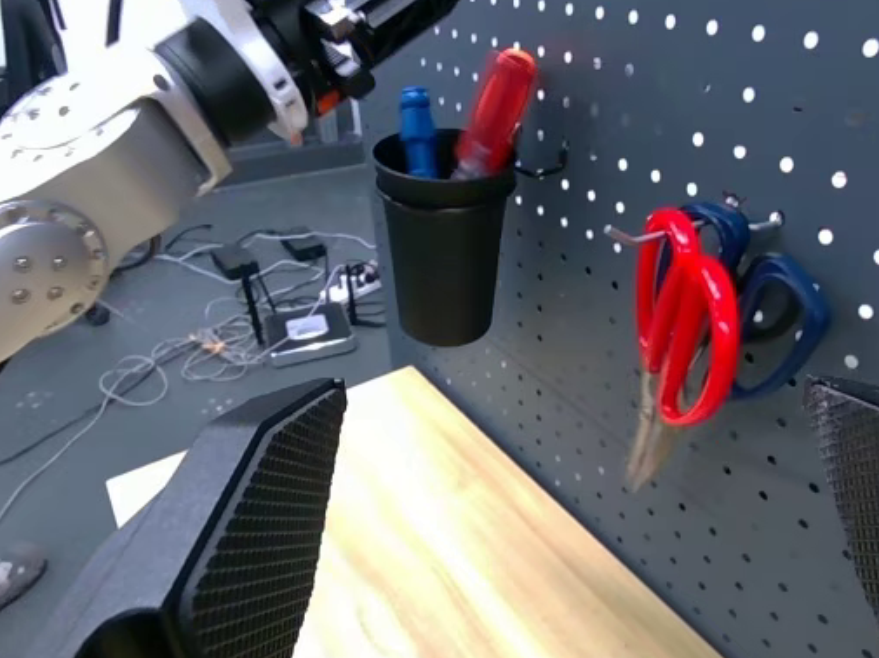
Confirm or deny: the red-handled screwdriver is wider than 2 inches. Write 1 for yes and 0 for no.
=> 0
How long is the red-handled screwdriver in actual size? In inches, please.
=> 2.7
